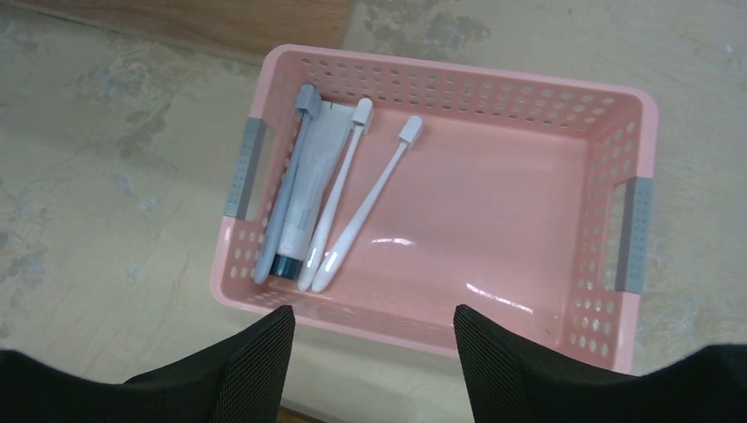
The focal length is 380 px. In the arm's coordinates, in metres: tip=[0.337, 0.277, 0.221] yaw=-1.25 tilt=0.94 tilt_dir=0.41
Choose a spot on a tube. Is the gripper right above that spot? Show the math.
Tube: at (330, 127)
Where the gripper would land: (402, 300)
Gap right in the picture ≈ -0.064 m
Gap up in the picture ≈ 0.162 m
Picture right, in the arm's axes = (cos(yaw), sin(yaw)) = (cos(-1.25), sin(-1.25)) = (0.315, -0.949)
Picture up, in the arm's axes = (-sin(yaw), cos(yaw)) = (0.949, 0.315)
Move = gap right × picture right + gap up × picture up = -0.064 × (0.315, -0.949) + 0.162 × (0.949, 0.315) = (0.134, 0.112) m
Goal = tip + move = (0.337, 0.277) + (0.134, 0.112) = (0.471, 0.389) m
Length of the move = √(0.134² + 0.112²) = 0.175 m
Lined up (within 0.02 m)? 0.175 ≥ 0.02, so no
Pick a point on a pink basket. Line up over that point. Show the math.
Pink basket: at (489, 233)
Where the gripper would land: (402, 300)
Gap right in the picture ≈ 0.080 m
Gap up in the picture ≈ 0.059 m
Picture right, in the arm's axes = (cos(yaw), sin(yaw)) = (cos(-1.25), sin(-1.25)) = (0.315, -0.949)
Picture up, in the arm's axes = (-sin(yaw), cos(yaw)) = (0.949, 0.315)
Move = gap right × picture right + gap up × picture up = 0.080 × (0.315, -0.949) + 0.059 × (0.949, 0.315) = (0.081, -0.057) m
Goal = tip + move = (0.337, 0.277) + (0.081, -0.057) = (0.418, 0.220) m
Length of the move = √(0.081² + (-0.057)²) = 0.099 m
Already lined up (within 0.02 m)? 0.099 ≥ 0.02, so no
